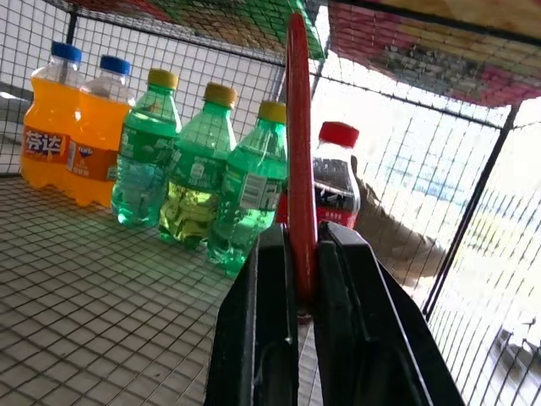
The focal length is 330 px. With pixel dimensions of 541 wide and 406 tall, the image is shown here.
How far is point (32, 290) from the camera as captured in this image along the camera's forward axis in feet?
0.695

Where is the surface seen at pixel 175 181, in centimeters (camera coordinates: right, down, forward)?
(-8.3, -1.9, 31.2)

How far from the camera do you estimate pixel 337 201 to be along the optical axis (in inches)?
9.46

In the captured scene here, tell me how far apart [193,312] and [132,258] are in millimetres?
85

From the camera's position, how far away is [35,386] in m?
0.149

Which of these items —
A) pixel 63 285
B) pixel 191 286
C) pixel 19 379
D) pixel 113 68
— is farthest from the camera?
pixel 113 68

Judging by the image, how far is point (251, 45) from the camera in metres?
0.323

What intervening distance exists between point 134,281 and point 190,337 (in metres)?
0.072

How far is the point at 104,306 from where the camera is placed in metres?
0.218

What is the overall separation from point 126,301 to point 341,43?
0.243m

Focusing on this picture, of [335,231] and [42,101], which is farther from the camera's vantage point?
[42,101]

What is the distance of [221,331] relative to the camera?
0.062 metres

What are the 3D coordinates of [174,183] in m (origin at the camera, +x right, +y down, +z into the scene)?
(-0.084, -0.018, 0.313)

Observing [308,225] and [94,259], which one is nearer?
[308,225]

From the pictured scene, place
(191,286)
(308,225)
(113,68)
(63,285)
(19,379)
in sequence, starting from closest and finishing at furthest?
(308,225) < (19,379) < (63,285) < (191,286) < (113,68)

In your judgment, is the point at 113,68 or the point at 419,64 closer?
the point at 419,64

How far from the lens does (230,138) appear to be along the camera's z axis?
0.324m

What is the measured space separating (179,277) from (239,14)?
0.211m

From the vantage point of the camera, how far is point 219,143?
0.312m

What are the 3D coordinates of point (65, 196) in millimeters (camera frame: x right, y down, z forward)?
(-219, -6, 367)

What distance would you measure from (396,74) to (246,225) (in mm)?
179

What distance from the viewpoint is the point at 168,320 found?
22.4 cm

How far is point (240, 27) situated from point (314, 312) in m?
0.264
